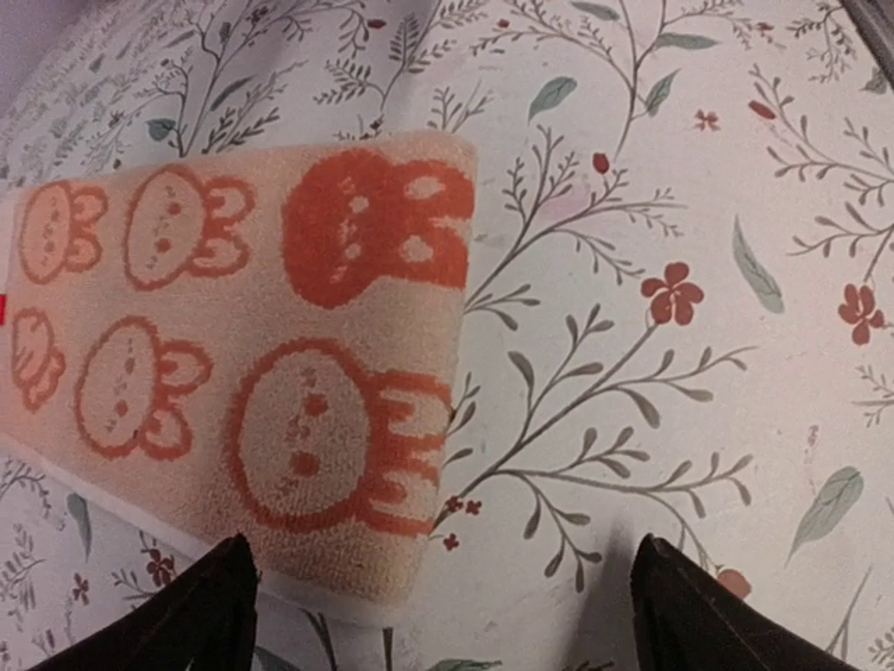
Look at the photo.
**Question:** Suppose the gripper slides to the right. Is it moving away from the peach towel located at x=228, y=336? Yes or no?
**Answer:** Yes

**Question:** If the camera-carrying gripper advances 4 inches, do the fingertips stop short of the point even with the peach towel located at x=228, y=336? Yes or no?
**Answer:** No

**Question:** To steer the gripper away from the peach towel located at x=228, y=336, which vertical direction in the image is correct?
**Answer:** down

